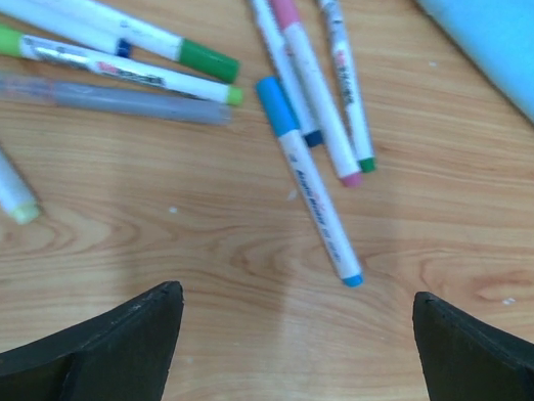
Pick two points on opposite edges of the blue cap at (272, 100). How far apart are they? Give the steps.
True span ≈ 3.0 cm
Endpoints: (263, 79), (287, 132)
Span in pixels = √((287 − 263)² + (132 − 79)²) = 58 px
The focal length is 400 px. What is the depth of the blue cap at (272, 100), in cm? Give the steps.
Depth = focal length × true span ÷ span in pixels = 400 × 3.0 ÷ 58 = 20.7 cm
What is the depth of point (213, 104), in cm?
20.1
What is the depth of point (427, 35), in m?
0.248
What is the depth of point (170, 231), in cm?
20.5
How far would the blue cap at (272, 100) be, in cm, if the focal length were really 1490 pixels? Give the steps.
Depth = focal length × true span ÷ span in pixels = 1490 × 3.0 ÷ 58 = 77.1 cm
